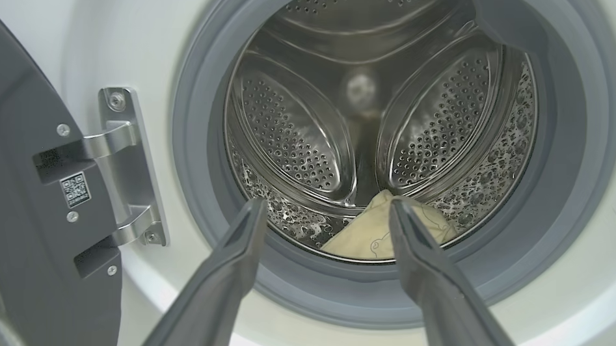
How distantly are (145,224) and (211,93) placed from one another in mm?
125

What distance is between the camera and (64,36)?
8.21 inches

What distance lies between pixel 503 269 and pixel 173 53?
308 millimetres

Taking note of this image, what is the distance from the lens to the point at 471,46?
18.96 inches

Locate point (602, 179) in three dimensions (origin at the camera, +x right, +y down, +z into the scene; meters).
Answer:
(0.212, 0.005, 0.211)

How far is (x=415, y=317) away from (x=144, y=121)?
0.284 m

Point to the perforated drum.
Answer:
(301, 131)

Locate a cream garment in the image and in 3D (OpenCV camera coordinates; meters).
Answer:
(369, 237), at (0.084, 0.086, 0.429)

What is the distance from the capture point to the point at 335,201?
2.096 feet

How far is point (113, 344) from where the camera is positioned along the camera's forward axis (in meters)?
0.251

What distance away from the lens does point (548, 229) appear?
238 millimetres

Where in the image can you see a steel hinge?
[129, 163]

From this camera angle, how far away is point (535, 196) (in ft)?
0.889

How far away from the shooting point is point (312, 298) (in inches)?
11.61

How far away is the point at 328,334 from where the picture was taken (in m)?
0.310

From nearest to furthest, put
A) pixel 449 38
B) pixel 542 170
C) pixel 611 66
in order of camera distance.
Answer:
pixel 611 66 → pixel 542 170 → pixel 449 38

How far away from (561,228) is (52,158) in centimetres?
36.0

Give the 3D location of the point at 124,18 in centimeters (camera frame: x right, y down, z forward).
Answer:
(-11.6, -9.8, 20.1)

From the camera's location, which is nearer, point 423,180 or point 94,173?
point 94,173

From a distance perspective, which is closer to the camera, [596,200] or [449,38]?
[596,200]
